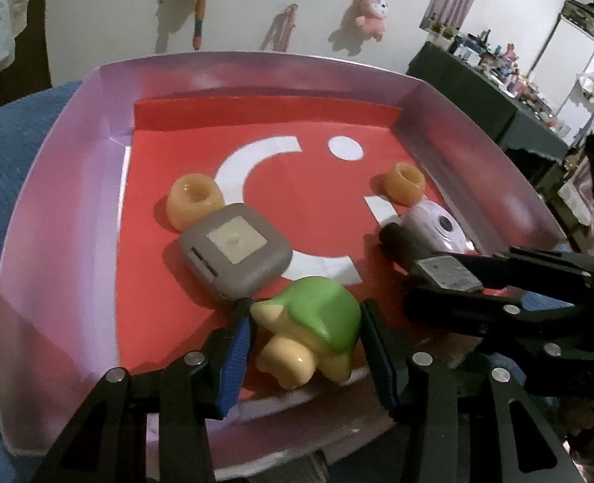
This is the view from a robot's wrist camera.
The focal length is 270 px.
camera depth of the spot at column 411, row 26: 99.9cm
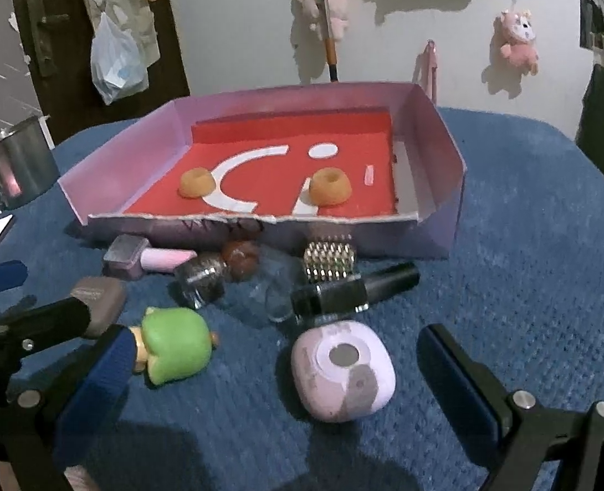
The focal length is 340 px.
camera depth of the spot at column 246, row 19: 115.4cm
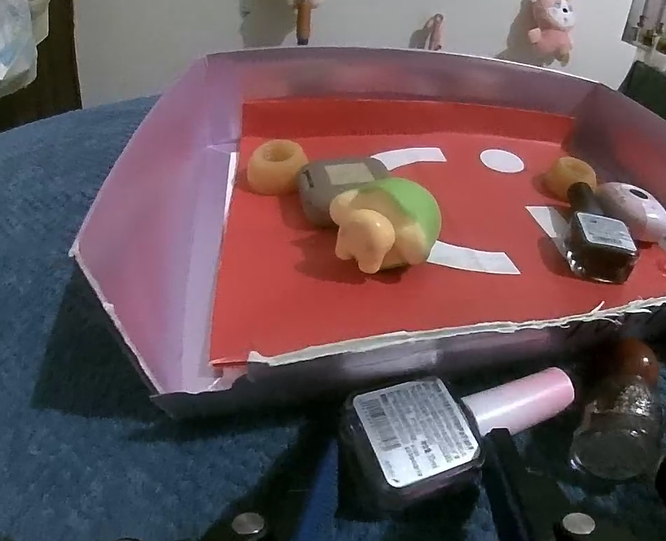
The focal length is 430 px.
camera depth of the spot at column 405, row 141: 29.4cm
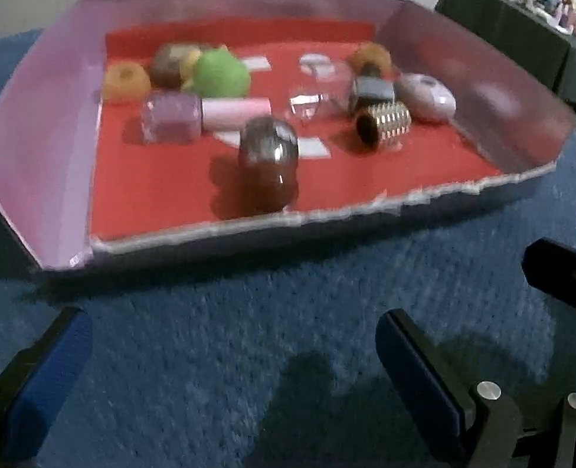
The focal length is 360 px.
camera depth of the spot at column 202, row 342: 13.1cm
